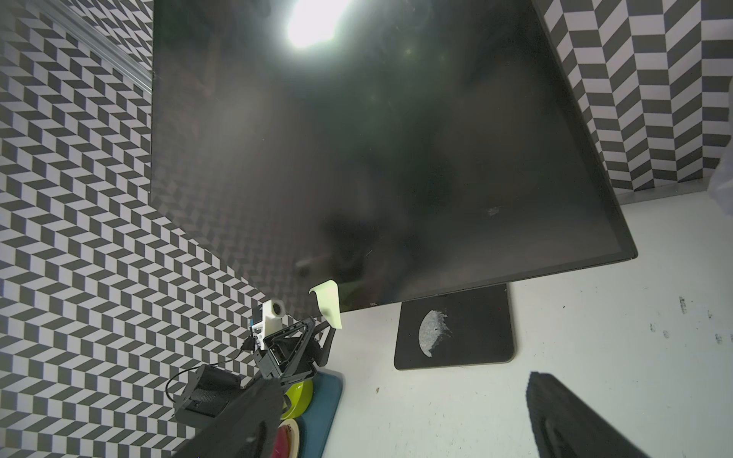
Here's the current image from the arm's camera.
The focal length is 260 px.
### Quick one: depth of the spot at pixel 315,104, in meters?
0.195

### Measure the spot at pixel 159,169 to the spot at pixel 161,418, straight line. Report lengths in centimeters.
57.5

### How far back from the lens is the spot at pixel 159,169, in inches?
14.4

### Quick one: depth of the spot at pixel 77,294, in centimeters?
51.9

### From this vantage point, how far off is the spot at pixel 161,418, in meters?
0.599

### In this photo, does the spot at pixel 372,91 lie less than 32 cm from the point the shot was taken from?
yes

